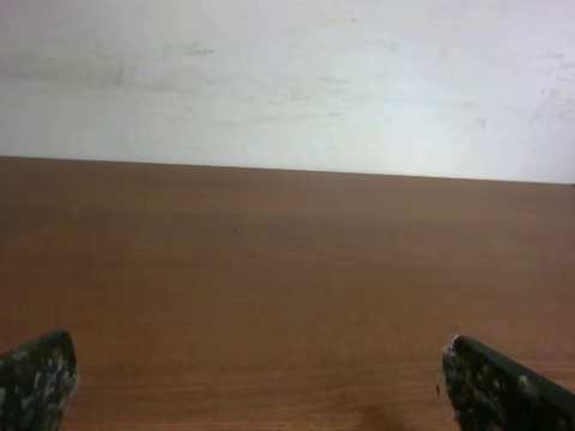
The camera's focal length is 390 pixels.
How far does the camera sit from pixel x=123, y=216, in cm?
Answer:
46.4 cm
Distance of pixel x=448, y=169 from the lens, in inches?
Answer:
26.4 in
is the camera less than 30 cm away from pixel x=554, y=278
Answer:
no
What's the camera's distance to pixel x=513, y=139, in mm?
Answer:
659 mm
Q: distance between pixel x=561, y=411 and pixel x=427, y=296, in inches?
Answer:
13.8 in
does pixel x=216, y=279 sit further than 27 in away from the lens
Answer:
no
